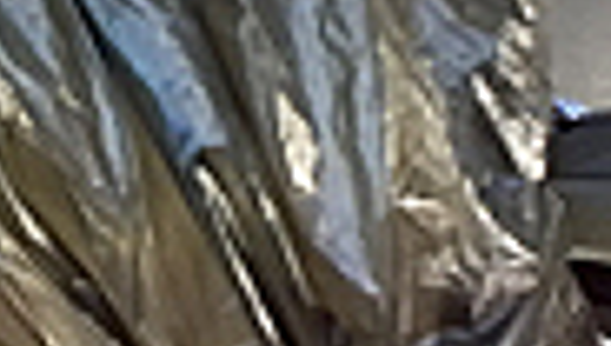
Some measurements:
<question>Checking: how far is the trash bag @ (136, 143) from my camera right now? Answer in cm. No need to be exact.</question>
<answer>12 centimetres</answer>
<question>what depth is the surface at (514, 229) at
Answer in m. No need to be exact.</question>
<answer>0.14 metres</answer>
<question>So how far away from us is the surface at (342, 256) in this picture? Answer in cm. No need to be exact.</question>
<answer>13 centimetres</answer>
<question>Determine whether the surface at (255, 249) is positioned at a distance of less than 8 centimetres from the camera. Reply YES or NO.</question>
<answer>NO</answer>
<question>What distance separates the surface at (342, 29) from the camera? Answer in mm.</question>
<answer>124 millimetres</answer>
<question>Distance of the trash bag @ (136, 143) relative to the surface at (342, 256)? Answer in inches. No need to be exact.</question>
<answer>2 inches</answer>
